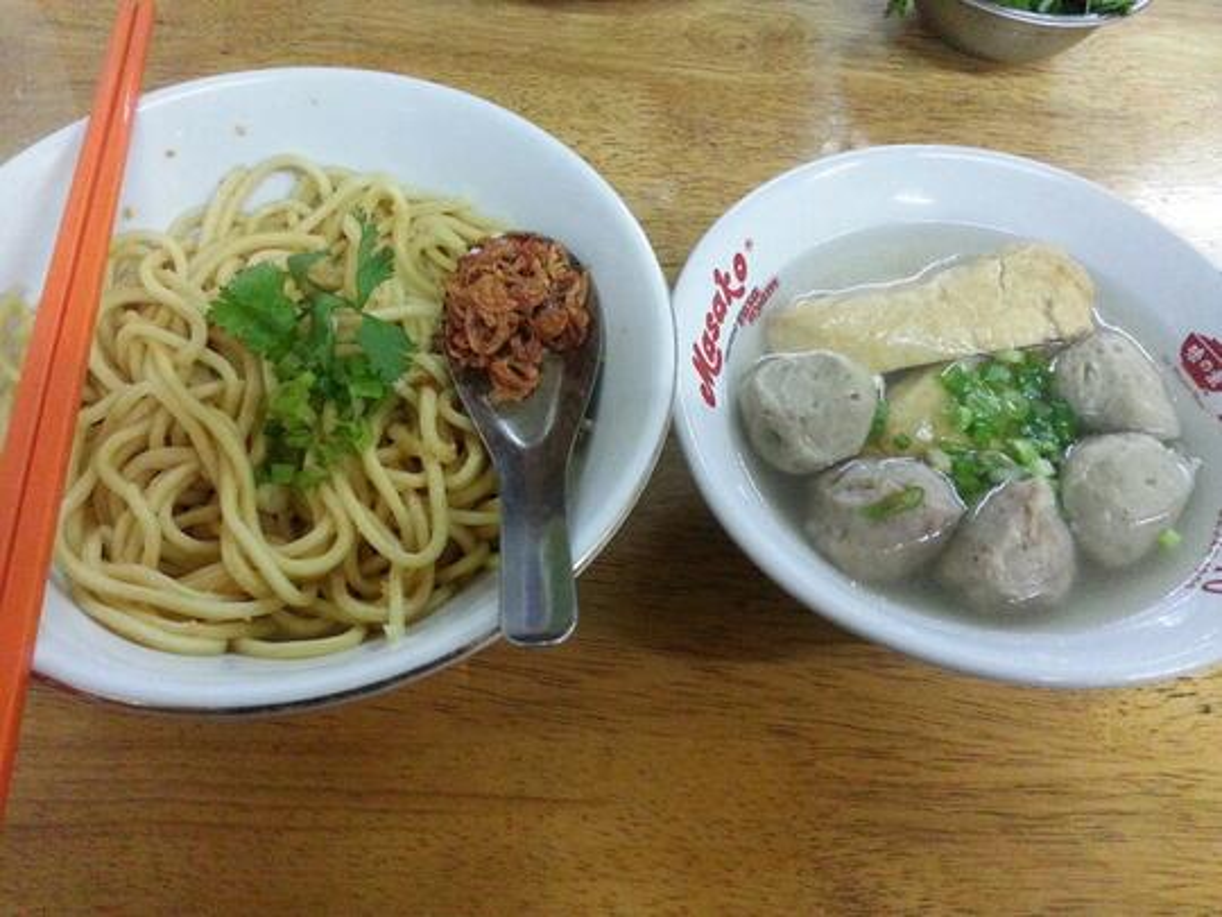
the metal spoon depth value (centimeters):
37
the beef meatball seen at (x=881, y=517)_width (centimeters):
4
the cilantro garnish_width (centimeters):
6
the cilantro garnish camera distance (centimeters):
38
